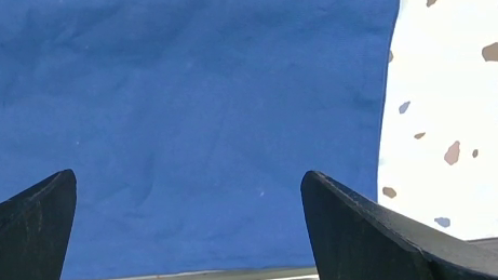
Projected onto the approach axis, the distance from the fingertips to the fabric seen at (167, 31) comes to 147 mm.
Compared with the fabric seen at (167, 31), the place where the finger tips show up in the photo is lower.
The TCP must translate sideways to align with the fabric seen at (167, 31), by 15 mm to the left.
